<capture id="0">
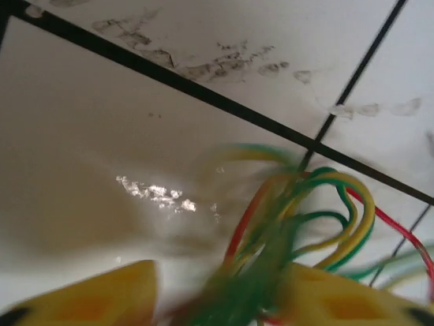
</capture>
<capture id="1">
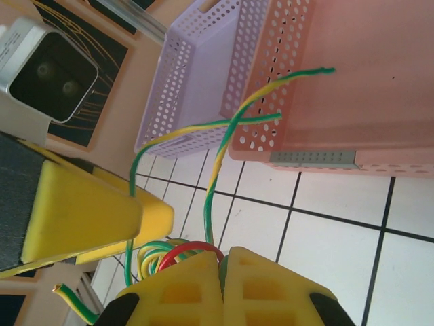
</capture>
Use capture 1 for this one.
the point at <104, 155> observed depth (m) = 0.742
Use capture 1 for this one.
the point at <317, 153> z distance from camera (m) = 0.217
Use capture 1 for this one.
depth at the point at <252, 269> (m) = 0.075
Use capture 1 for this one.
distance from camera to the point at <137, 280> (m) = 0.515
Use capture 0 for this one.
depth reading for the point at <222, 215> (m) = 0.113
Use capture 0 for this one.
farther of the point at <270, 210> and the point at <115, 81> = point at <270, 210>
